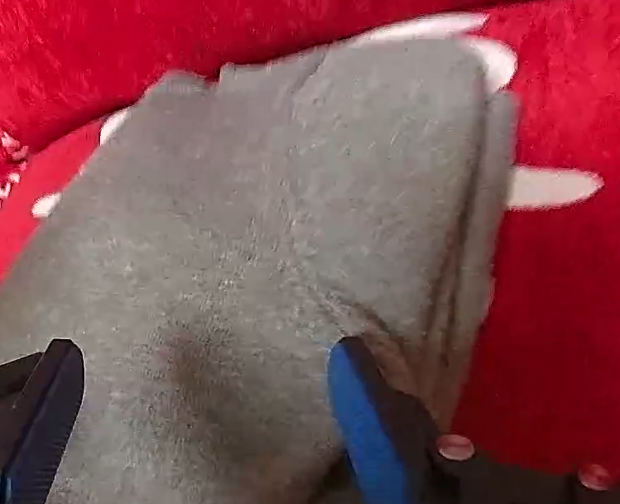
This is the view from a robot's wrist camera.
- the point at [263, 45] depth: 32.4 cm
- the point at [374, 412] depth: 9.2 cm
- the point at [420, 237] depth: 16.2 cm
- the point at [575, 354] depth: 14.2 cm
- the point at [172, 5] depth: 30.1 cm
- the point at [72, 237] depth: 21.8 cm
